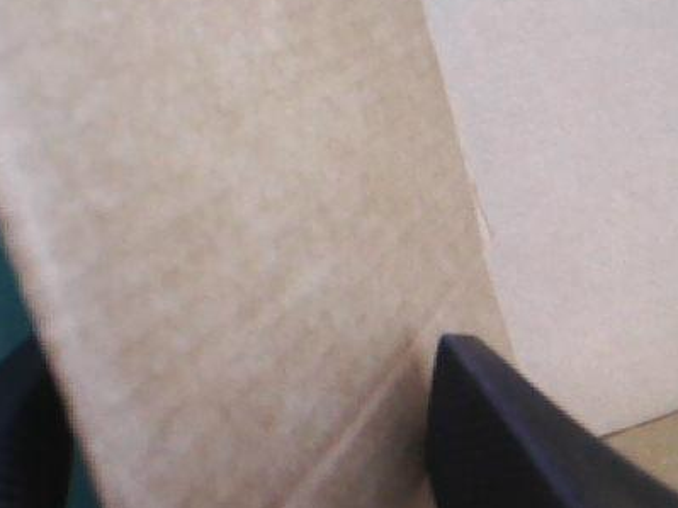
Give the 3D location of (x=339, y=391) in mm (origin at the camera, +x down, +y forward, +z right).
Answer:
(18, 115, 0)

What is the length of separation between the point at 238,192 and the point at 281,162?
0.46 inches

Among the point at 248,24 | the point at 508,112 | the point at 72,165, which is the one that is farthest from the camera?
the point at 508,112

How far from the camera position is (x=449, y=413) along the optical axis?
0.370 feet

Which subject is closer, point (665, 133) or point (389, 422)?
point (389, 422)

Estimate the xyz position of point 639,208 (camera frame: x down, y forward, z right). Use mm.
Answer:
(-11, 196, 66)

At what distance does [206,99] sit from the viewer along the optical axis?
0.319 ft

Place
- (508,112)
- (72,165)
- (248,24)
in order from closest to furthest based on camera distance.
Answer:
(72,165) < (248,24) < (508,112)

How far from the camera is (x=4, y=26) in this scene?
0.238ft

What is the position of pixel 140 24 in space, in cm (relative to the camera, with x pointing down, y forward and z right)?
(-2.5, 8.8, -2.2)

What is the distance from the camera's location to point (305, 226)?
113mm

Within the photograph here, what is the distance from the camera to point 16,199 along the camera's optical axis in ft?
0.234

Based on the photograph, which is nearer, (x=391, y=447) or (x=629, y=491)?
(x=629, y=491)

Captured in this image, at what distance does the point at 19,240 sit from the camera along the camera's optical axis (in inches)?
2.84

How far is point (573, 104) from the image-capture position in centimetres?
18.9

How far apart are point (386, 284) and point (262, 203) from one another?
0.115ft

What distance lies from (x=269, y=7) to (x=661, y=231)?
0.120 m

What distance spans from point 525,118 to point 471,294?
0.146ft

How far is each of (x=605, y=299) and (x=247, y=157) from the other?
121 millimetres

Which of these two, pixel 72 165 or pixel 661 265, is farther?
pixel 661 265

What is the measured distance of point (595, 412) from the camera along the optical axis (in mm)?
204

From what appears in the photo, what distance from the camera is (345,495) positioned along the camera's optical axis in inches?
4.45
